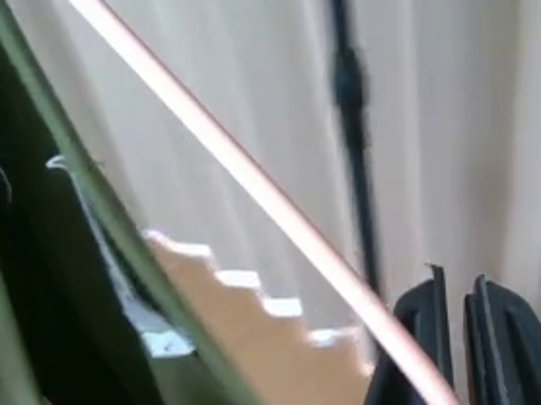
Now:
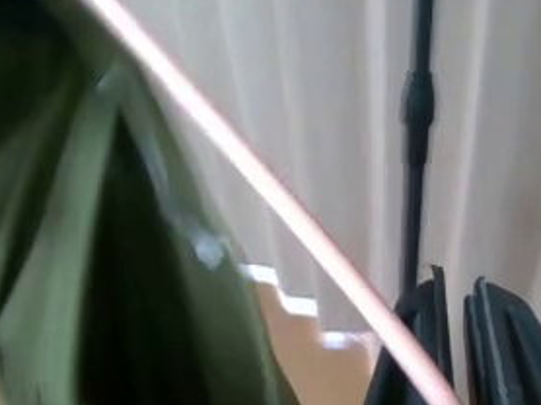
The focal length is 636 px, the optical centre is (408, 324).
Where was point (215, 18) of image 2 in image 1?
[144, 23]
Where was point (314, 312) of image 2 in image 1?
[297, 314]
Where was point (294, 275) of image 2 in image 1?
[270, 277]
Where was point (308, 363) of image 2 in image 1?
[295, 368]
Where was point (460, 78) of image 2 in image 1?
[397, 50]
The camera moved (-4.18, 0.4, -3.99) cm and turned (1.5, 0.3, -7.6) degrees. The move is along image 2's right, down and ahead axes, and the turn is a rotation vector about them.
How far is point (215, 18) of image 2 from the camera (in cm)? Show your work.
Same point in image 1: (144, 23)
Lens distortion: small
With the camera's turn undone = (144, 23) rotated by (-1.5, -0.3, 7.6) degrees = (184, 11)
Disparity in x = 184 − 215 = -31 px
Pixels from centre = 184 − 408 = -224 px
Depth = (focal length × move right − pixels from centre × move ahead) / disparity = (636 × (-4.18) − (-224) × (-3.99)) / (-31) = (-2658.48 − 893.76) / (-31) = -3552.24 / (-31) = 114.6 cm
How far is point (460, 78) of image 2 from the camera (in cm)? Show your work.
Same point in image 1: (397, 50)
Lens distortion: small
With the camera's turn undone = (397, 50) rotated by (-1.5, -0.3, 7.6) degrees = (429, 70)
Disparity in x = 429 − 460 = -31 px
Pixels from centre = 429 − 408 = 21 px
Depth = (focal length × move right − pixels from centre × move ahead) / disparity = (636 × (-4.18) − 21 × (-3.99)) / (-31) = (-2658.48 − (-83.79)) / (-31) = -2574.69 / (-31) = 83.1 cm
